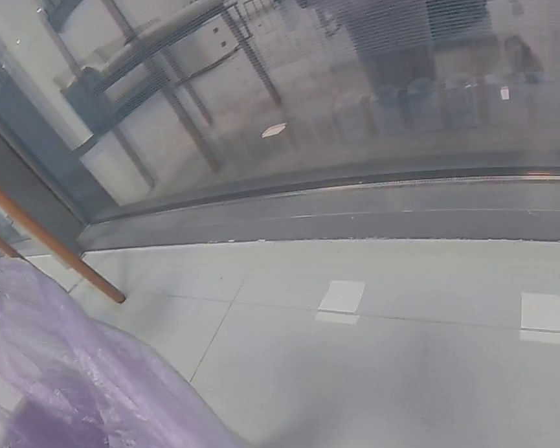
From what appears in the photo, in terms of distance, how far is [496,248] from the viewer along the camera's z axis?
408 millimetres

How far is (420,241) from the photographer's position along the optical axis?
475 mm

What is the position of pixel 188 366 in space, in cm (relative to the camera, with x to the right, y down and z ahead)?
(-14.5, 21.8, 47.7)

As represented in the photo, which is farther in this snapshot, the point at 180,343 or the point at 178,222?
the point at 178,222

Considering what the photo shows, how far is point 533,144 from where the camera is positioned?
41.2 centimetres

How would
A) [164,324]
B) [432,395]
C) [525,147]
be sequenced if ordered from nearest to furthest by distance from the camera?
[432,395]
[525,147]
[164,324]

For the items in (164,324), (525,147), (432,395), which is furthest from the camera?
(164,324)

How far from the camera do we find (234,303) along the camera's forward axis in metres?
0.54

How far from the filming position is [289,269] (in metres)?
0.55

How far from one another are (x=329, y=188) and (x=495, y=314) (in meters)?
0.33

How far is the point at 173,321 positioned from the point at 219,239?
20.4 centimetres

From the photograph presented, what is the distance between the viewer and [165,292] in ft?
2.15

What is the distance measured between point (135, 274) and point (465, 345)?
2.344 feet

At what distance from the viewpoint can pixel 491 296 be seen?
1.181 ft

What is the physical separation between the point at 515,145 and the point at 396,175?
18.5 centimetres

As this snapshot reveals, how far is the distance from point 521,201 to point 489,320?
0.550 ft

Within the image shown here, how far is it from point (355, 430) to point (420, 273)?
22.7 cm

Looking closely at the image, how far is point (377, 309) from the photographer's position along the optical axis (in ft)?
1.37

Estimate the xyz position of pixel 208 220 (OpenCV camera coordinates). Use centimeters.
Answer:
(-15.0, -1.0, 70.4)

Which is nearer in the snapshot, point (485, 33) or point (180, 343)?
point (485, 33)

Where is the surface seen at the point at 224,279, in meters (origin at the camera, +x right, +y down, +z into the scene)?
(-0.100, 0.099, 0.597)

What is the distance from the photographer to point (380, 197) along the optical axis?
508 mm
